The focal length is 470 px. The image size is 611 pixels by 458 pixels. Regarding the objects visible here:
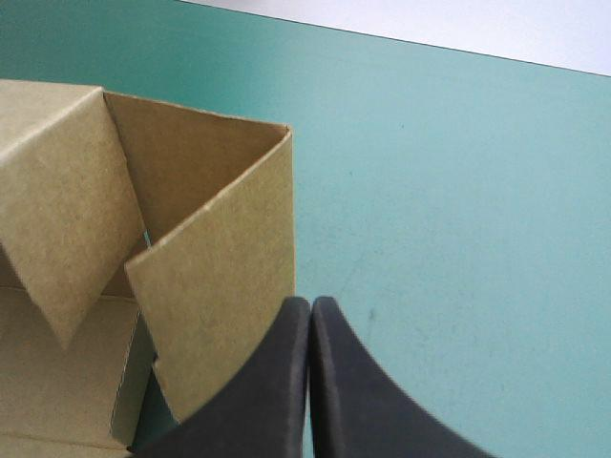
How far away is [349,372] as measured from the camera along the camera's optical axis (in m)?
0.083

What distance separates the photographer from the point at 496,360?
14.96 inches

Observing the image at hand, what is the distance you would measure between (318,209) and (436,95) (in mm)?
209

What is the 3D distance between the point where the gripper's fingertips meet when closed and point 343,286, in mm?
288

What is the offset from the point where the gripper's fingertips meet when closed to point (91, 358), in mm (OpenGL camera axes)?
(-160, -81, -232)

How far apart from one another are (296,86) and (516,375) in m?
0.360

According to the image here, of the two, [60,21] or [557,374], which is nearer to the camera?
[557,374]

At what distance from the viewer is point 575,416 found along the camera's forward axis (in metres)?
0.361

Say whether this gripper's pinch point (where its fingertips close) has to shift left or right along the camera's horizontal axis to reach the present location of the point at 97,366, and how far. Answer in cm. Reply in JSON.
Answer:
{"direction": "left", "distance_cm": 15.4}

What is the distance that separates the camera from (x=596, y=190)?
0.478m

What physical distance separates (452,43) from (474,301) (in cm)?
33.7

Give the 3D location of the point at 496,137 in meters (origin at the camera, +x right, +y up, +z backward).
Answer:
(0.206, 0.074, -0.509)

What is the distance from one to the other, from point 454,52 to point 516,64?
0.073 meters

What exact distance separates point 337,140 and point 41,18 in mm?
394

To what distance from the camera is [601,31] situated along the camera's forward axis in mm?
570

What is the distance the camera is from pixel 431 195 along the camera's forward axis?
463 millimetres

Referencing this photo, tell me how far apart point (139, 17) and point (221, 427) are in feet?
2.008

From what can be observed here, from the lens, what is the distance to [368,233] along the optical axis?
436 mm

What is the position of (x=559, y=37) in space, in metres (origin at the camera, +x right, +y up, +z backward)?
(0.310, 0.206, -0.579)

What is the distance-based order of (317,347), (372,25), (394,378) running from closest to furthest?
1. (317,347)
2. (394,378)
3. (372,25)

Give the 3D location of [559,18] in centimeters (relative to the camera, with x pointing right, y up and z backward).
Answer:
(30.7, 22.7, -57.2)

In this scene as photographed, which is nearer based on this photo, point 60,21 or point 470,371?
point 470,371

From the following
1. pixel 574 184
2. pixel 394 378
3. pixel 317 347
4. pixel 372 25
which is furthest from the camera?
pixel 372 25

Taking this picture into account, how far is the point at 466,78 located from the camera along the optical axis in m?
0.556

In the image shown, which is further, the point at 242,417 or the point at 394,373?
the point at 394,373

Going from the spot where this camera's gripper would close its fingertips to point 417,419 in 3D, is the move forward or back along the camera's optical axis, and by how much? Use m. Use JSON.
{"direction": "back", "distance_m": 0.053}

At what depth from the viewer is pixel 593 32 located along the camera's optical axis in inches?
22.52
